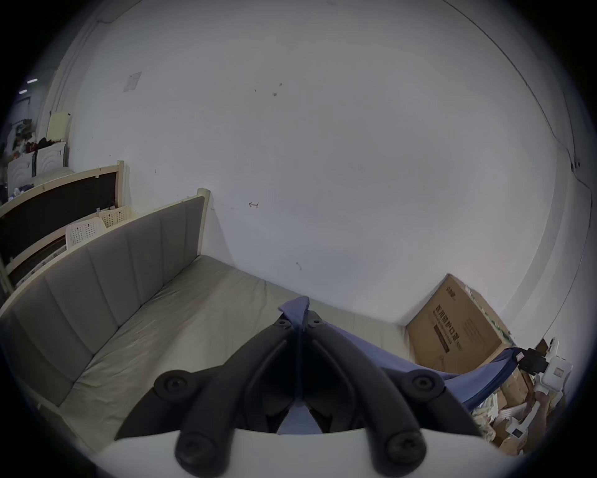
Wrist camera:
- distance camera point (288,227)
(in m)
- 0.870 m.
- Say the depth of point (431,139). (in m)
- 0.608 m.
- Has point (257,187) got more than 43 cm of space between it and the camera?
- Yep.
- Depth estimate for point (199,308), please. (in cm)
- 64.6 cm.
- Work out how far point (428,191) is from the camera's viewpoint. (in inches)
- 27.9 in.
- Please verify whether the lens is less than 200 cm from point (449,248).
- Yep.
